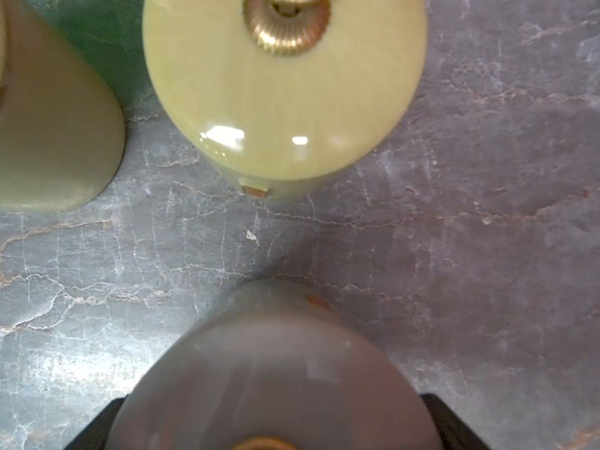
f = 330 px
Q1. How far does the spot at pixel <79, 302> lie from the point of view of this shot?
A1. 6.4 inches

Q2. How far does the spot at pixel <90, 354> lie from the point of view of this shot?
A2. 6.4 inches

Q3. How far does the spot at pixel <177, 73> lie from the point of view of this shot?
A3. 3.4 inches

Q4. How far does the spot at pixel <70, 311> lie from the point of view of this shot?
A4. 6.4 inches

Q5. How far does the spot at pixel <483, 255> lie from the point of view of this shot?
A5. 7.4 inches

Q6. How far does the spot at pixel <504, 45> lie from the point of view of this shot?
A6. 7.6 inches

